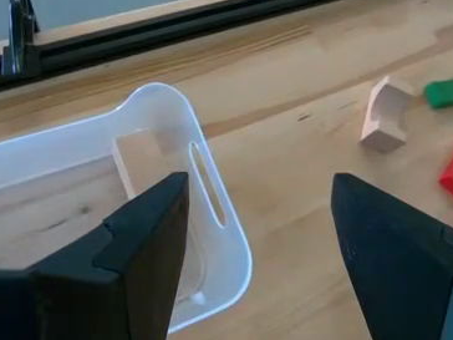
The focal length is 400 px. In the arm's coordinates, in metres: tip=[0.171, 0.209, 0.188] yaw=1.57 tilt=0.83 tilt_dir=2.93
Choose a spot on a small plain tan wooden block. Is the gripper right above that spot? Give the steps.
Small plain tan wooden block: at (383, 136)
Going straight down, the gripper lands at: (183, 274)
Gap right in the picture ≈ 0.167 m
Gap up in the picture ≈ 0.115 m
Picture right, in the arm's axes = (cos(yaw), sin(yaw)) = (cos(1.57), sin(1.57)) = (0.001, 1.000)
Picture up, in the arm's axes = (-sin(yaw), cos(yaw)) = (-1.000, 0.001)
Move = gap right × picture right + gap up × picture up = 0.167 × (0.001, 1.000) + 0.115 × (-1.000, 0.001) = (-0.115, 0.167) m
New position = tip + move = (0.171, 0.209) + (-0.115, 0.167) = (0.056, 0.376) m
Distance to move = √((-0.115)² + 0.167²) = 0.203 m
Lined up (within 0.02 m)? 0.203 ≥ 0.02, so no
